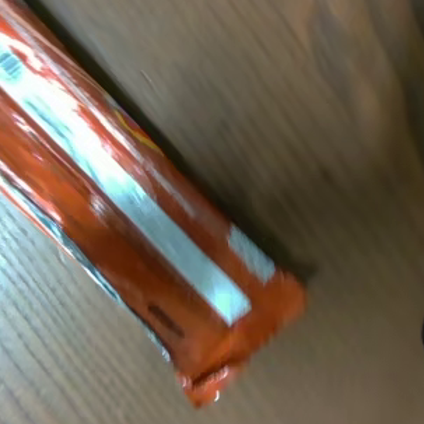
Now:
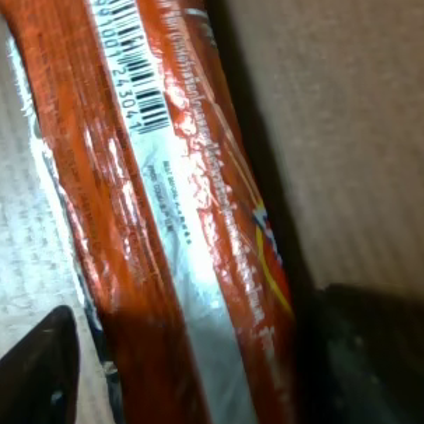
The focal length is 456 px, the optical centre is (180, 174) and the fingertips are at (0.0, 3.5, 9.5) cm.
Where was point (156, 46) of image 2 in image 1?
out of view
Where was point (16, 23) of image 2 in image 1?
out of view
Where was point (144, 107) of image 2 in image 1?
[6, 67]
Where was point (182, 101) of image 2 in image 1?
[27, 50]
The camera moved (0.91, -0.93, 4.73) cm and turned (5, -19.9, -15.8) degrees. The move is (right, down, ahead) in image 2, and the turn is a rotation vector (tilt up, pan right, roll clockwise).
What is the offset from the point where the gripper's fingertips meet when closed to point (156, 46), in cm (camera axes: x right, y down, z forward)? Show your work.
Same point in image 1: out of view, so can't triangulate
Estimated depth: about 8.4 cm
Right of the camera = (x - centre x) * depth / focal length = (156 - 180) * 8.4 / 456 = -0.4 cm
Down from the camera = (y - centre y) * depth / focal length = (46 - 174) * 8.4 / 456 = -2.4 cm
Offset = (right, down, depth) - fingertips = (-0.4, -2.4, 8.4) - (0.0, 3.5, 9.5) = (-0.4, -5.9, -1.1) cm
Would the fingertips close on that exact spot? no
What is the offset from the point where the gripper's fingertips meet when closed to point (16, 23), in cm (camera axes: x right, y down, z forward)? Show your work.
Same point in image 1: out of view, so can't triangulate
Estimated depth: about 9.2 cm
Right of the camera = (x - centre x) * depth / focal length = (16 - 180) * 9.2 / 456 = -3.3 cm
Down from the camera = (y - centre y) * depth / focal length = (23 - 174) * 9.2 / 456 = -3.0 cm
Offset = (right, down, depth) - fingertips = (-3.3, -3.0, 9.2) - (0.0, 3.5, 9.5) = (-3.3, -6.5, -0.3) cm
Would the fingertips close on that exact spot? no
